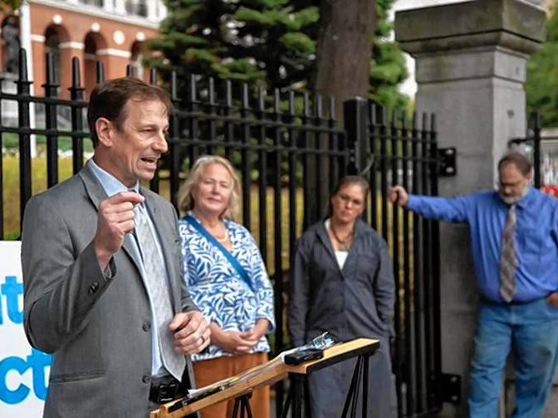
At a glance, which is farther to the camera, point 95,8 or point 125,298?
point 95,8

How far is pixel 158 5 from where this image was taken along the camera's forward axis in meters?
42.2

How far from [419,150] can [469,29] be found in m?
0.95

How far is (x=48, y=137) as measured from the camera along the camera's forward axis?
434 centimetres

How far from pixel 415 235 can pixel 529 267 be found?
3.23 ft

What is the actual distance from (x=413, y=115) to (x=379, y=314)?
1867 mm

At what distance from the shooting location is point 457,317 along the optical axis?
7.04 metres

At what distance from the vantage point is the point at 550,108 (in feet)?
146

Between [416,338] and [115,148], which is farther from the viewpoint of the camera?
[416,338]

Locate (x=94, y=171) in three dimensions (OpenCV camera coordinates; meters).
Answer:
(-0.56, -0.11, 2.87)

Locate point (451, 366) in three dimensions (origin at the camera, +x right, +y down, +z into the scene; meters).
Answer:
(1.29, 1.18, 7.07)

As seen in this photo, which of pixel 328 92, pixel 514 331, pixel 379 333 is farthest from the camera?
pixel 328 92

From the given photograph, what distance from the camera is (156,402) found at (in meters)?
2.90

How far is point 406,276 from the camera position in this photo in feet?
21.9

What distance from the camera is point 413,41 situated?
7114 millimetres

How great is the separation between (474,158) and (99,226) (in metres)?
4.95

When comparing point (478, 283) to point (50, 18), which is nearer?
point (478, 283)

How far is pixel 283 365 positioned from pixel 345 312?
2711 millimetres

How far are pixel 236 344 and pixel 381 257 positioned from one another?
4.09ft

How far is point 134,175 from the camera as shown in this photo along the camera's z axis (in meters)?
2.82

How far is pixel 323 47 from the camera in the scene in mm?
9864

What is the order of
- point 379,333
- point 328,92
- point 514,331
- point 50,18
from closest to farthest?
1. point 379,333
2. point 514,331
3. point 328,92
4. point 50,18

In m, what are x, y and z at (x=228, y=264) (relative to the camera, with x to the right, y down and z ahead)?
(-0.25, 0.27, 4.66)
